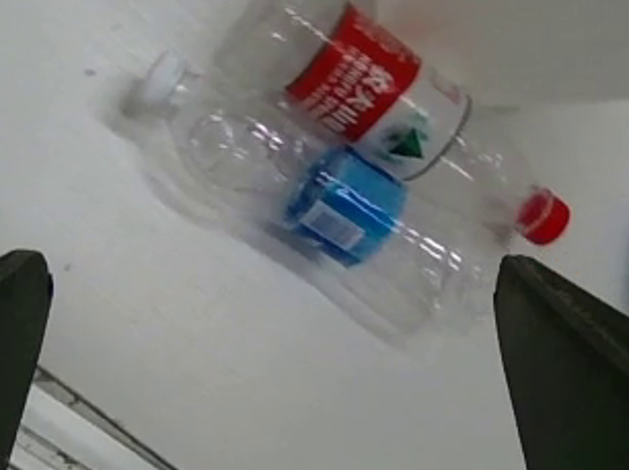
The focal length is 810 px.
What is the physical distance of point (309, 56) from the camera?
1.378ft

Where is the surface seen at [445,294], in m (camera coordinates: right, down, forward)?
(0.081, 0.036, 0.509)

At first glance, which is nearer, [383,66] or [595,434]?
[595,434]

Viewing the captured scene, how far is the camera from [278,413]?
1.531 ft

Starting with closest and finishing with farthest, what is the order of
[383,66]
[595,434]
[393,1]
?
[595,434] < [383,66] < [393,1]

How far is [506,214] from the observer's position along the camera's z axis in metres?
0.500

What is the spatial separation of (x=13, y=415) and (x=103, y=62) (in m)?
0.326

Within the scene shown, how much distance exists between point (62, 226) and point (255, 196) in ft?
0.356

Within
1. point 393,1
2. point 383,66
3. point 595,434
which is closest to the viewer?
point 595,434

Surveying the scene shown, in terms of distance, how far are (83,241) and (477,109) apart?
25.9 centimetres

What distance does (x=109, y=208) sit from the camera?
43.2 centimetres

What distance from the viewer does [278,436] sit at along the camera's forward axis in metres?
0.466

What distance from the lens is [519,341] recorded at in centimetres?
13.5

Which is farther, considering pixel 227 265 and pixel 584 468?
pixel 227 265

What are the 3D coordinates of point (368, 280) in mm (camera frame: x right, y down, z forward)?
(32, 27, 490)

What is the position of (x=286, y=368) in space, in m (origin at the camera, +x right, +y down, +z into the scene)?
(-0.016, 0.076, 0.469)

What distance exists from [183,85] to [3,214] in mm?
119

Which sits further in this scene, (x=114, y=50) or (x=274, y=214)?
(x=274, y=214)

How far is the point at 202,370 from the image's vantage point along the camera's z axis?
1.478 feet

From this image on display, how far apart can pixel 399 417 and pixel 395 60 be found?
0.215 meters

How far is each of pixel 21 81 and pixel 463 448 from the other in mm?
339

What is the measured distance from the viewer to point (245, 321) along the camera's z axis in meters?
0.460

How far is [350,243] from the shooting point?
42.7 centimetres
